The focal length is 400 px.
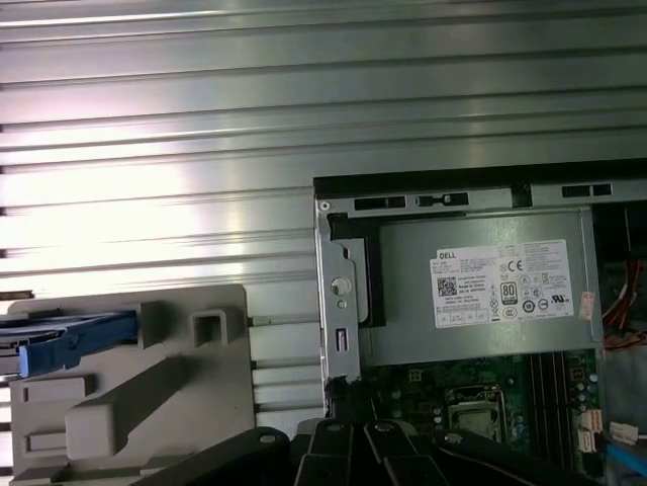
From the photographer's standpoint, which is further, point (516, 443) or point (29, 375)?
point (516, 443)

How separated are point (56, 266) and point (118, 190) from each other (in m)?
0.092

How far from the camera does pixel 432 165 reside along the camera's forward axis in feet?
1.249

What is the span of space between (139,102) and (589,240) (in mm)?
387

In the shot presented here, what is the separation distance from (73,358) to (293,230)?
202 mm

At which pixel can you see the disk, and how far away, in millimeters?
(71, 344), 238 millimeters

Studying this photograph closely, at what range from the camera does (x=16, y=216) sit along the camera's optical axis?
373 mm

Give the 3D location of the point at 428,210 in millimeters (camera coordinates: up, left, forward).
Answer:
(20, -55, 210)

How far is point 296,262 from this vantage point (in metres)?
0.375

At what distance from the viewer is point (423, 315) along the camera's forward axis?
0.711ft

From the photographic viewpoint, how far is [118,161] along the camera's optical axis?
37.8cm

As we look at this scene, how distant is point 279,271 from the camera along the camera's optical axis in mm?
374

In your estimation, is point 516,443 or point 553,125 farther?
point 553,125

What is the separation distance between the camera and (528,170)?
211 millimetres

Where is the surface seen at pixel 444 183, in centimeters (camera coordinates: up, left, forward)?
(3.4, -6.4, 21.0)

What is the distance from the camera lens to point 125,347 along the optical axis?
0.360m

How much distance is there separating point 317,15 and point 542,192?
29.0 cm

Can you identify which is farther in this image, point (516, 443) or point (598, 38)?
point (598, 38)
